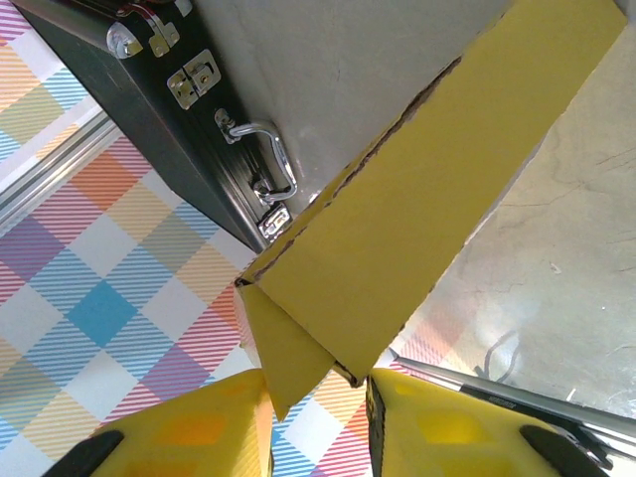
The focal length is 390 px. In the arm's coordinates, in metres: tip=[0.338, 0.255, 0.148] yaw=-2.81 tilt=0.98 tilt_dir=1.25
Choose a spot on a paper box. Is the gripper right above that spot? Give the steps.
Paper box: at (330, 293)
Spot straight below the gripper: (588, 60)
Error right in the picture ≈ -0.010 m
Error up in the picture ≈ 0.018 m (measured in the arm's xy plane; from this camera angle, the point appears below the landing spot)
Picture right, in the arm's axes = (cos(yaw), sin(yaw)) = (cos(-2.81), sin(-2.81)) = (-0.946, -0.326)
Picture up, in the arm's axes = (-sin(yaw), cos(yaw)) = (0.326, -0.946)
Move = error right × picture right + error up × picture up = -0.010 × (-0.946, -0.326) + 0.018 × (0.326, -0.946) = (0.015, -0.014) m
Target = tip + move = (0.338, 0.255) + (0.015, -0.014) = (0.353, 0.241) m
Length of the move = √(0.015² + (-0.014)²) = 0.021 m
Lined up (within 0.02 m)? 0.021 ≥ 0.02, so no
